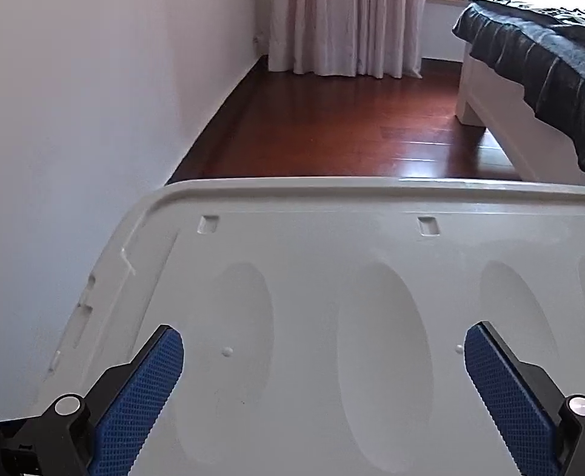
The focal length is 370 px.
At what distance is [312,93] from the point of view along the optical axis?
1.66m

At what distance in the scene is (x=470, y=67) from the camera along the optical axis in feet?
3.90

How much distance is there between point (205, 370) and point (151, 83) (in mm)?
773

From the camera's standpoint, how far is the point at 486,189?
0.39 m

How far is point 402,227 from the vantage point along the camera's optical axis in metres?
0.36

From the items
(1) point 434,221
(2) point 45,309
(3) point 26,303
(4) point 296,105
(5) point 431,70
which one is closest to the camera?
(1) point 434,221

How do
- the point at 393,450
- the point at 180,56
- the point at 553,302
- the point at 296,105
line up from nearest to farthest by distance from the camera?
the point at 393,450 → the point at 553,302 → the point at 180,56 → the point at 296,105

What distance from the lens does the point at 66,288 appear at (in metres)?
0.56

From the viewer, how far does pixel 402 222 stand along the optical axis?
0.37m

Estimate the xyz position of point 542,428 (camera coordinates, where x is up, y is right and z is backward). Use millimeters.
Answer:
(-42, 53, -59)

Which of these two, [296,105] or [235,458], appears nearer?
[235,458]

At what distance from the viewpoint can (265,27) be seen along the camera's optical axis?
173.6 centimetres

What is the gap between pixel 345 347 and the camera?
0.881 feet

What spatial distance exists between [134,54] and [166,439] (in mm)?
781

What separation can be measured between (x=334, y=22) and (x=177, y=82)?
107.6cm

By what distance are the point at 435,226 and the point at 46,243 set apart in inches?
22.25

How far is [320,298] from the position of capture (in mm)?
305

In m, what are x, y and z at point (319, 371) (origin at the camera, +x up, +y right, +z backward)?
(-0.095, 0.018, -0.255)

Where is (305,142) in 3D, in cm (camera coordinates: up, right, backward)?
(33.7, 4.5, -130.0)

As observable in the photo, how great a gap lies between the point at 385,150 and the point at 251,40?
3.219ft

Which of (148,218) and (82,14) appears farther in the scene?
(82,14)

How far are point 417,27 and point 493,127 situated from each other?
0.92 m
